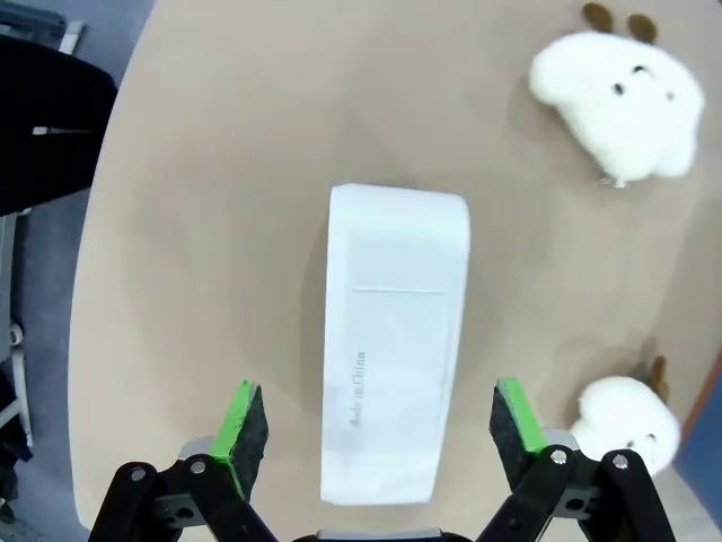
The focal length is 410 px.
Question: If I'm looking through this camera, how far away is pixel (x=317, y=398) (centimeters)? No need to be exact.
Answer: 22

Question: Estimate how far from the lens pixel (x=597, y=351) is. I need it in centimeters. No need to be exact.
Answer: 23

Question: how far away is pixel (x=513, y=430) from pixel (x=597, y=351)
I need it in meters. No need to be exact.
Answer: 0.15

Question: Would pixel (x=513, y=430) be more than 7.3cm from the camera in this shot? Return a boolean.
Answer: True

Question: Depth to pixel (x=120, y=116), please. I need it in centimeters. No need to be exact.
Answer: 18

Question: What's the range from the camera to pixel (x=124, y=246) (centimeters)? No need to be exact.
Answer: 19

